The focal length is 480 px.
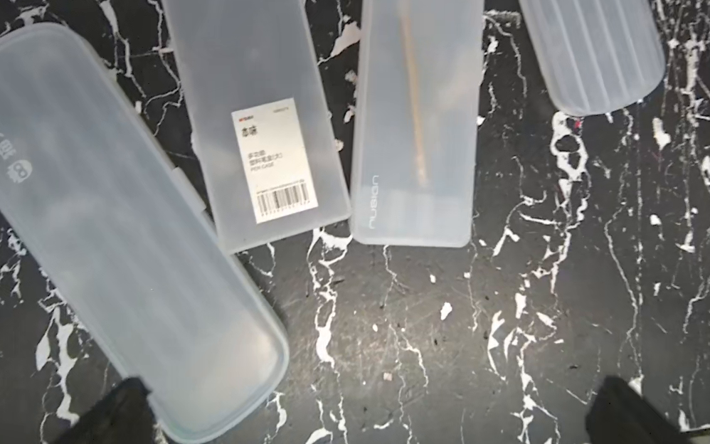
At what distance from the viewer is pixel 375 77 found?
27.1 cm

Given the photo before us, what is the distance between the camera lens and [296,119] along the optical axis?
249 millimetres

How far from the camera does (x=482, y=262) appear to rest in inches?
11.80

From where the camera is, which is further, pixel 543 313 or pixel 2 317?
pixel 543 313

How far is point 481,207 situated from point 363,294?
8.7 centimetres

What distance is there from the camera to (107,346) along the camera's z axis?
0.26m

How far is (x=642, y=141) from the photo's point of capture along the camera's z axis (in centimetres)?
30.5

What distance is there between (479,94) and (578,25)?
73 mm

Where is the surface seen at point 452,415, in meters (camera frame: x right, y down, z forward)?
(0.059, 0.106, 0.309)

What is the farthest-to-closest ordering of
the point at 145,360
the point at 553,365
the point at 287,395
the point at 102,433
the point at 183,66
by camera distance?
the point at 553,365 > the point at 287,395 > the point at 145,360 > the point at 183,66 > the point at 102,433

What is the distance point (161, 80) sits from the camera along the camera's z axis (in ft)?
0.85

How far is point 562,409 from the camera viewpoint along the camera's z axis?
32.0cm

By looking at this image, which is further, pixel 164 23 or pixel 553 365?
pixel 553 365

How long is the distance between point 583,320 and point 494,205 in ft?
0.30

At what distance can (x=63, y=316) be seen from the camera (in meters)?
0.27

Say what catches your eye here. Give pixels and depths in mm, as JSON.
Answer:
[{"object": "stick case", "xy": [421, 56], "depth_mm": 270}, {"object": "logo case", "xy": [106, 227], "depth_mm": 259}, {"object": "barcode case", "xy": [236, 33], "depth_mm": 237}]

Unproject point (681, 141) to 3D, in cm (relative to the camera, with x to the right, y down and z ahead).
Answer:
(22.1, -5.1, 31.0)

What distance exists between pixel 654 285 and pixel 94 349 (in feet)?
1.11
